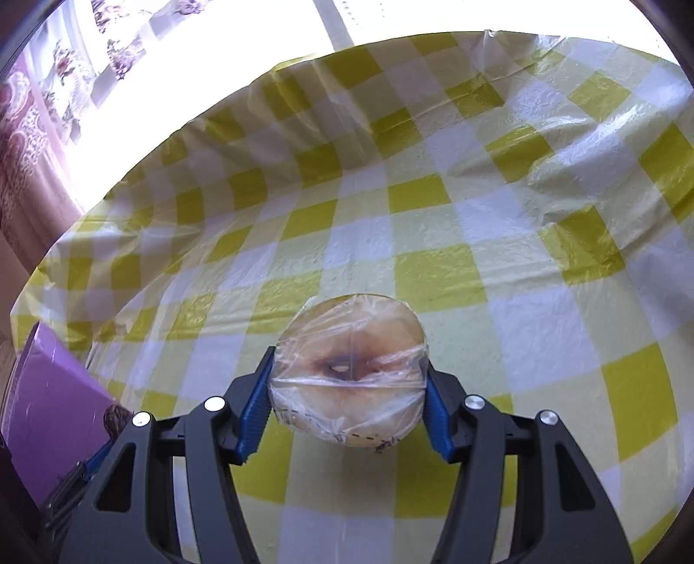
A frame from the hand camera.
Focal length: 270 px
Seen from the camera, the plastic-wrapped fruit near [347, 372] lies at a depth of 9.4 centimetres.
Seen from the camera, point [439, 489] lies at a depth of 8.6 centimetres.
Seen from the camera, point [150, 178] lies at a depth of 34.6 centimetres.
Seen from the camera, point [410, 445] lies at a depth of 10.5 centimetres.
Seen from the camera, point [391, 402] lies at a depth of 8.5 centimetres.
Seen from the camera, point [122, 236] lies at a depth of 33.3 centimetres.
